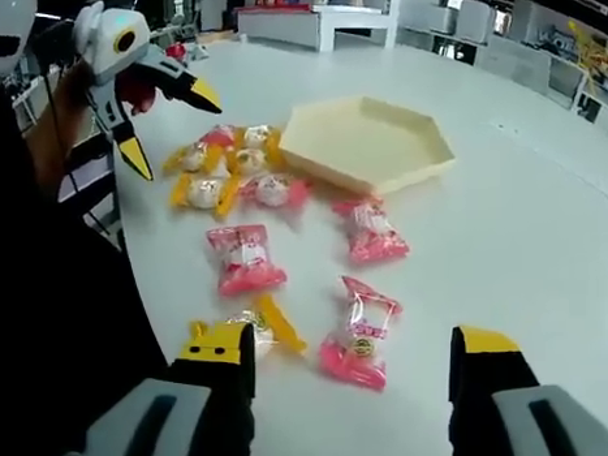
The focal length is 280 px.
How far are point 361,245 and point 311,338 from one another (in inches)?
3.21

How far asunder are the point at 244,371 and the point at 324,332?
103 millimetres

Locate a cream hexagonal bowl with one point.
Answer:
(373, 180)

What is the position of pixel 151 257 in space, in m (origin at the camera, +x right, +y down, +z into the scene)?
(-0.141, 0.030, 0.225)

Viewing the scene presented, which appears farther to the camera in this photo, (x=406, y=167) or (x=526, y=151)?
(x=526, y=151)

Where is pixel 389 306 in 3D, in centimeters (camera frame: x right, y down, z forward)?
(5.4, 5.2, 16.7)

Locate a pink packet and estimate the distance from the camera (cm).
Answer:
[358,339], 15.3 cm

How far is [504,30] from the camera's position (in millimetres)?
3102

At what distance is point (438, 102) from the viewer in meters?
0.457

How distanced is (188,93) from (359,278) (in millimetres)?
253

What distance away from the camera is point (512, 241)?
8.41 inches

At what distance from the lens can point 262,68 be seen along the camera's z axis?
62.9 centimetres

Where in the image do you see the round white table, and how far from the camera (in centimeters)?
[573,274], 17.3 centimeters

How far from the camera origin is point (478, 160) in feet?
1.018

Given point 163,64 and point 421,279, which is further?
point 163,64

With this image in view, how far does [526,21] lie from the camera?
2.686m

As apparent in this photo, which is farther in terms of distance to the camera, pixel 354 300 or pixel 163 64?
pixel 163 64

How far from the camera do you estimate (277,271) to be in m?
0.198

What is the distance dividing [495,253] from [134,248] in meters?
0.340

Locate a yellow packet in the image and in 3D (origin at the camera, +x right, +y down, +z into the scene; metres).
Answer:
[266, 327], at (-0.025, 0.062, 0.162)

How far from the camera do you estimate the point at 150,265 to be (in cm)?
21.8
